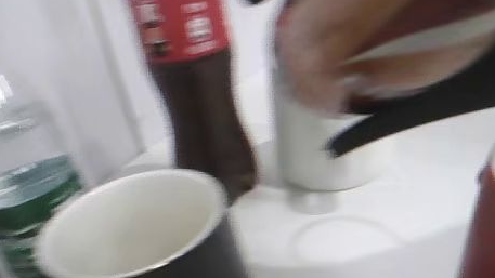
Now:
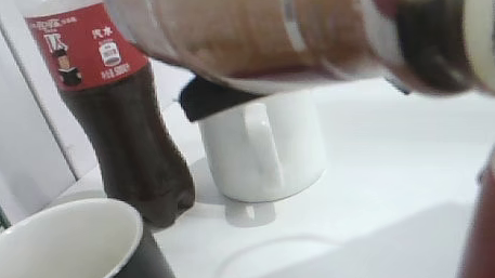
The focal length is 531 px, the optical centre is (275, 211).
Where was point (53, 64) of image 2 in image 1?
[142, 35]
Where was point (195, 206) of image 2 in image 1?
[258, 188]
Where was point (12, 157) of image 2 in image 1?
[87, 123]
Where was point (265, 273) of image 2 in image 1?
[325, 262]
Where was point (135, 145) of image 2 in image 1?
[209, 123]
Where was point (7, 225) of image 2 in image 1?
[83, 188]
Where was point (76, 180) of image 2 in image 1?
[142, 152]
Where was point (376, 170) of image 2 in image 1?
[445, 171]
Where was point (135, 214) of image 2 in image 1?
[216, 190]
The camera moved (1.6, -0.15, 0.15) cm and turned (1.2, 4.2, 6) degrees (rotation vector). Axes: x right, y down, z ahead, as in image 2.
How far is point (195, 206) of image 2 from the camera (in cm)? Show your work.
Match in image 1: (258, 188)
Lens distortion: small
Corrected for the turn = (258, 188) rotated by (-1.2, -4.2, -6) degrees = (217, 203)
Parallax in x = 217 - 195 = 22 px
Pixels from centre = 217 - 275 = -58 px
Depth = (focal length * move right - pixels from centre * move ahead) / parallax = (531 * 1.6 - (-58) * 0.15) / 22 = (849.6 - (-8.7)) / 22 = 858.3 / 22 = 39.0 cm
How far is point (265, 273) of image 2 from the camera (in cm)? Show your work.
Match in image 1: (325, 262)
Lens distortion: small
Corrected for the turn = (325, 262) rotated by (-1.2, -4.2, -6) degrees = (292, 270)
Parallax in x = 292 - 265 = 27 px
Pixels from centre = 292 - 275 = 17 px
Depth = (focal length * move right - pixels from centre * move ahead) / parallax = (531 * 1.6 - 17 * 0.15) / 27 = (849.6 - 2.55) / 27 = 847.05 / 27 = 31.4 cm
